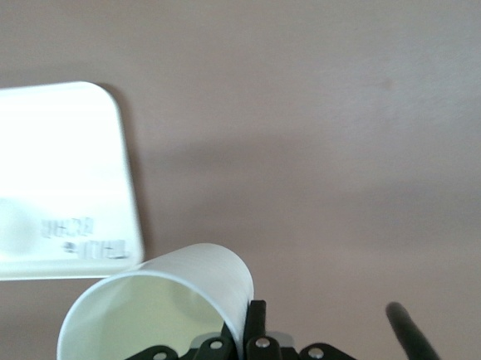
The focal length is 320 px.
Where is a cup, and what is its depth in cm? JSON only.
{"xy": [181, 294], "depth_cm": 19.5}
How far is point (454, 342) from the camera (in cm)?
36.3
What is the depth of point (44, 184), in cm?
36.6
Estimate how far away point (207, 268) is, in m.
0.142
